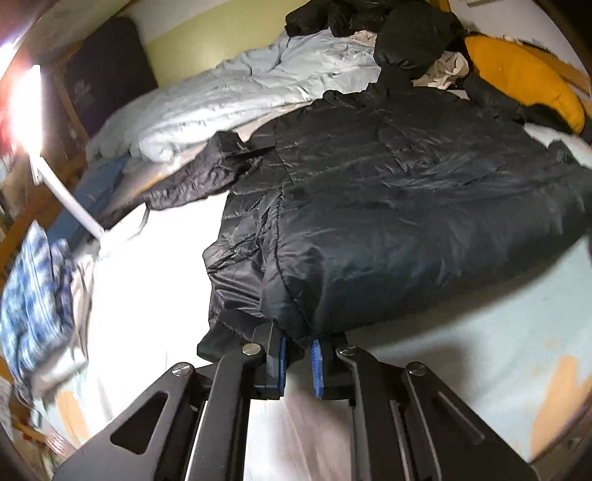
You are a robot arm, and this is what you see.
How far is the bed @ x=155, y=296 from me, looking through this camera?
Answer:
around 22.5 centimetres
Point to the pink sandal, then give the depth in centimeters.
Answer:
I don't see any pink sandal in this image.
